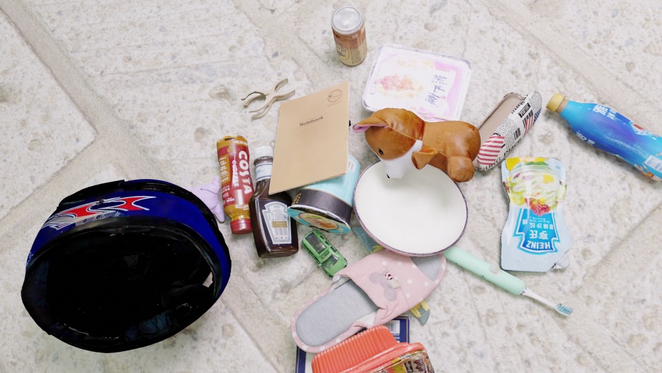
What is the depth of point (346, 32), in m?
0.837
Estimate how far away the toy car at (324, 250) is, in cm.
81.3
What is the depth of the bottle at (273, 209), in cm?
83.0
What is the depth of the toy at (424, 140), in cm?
77.5
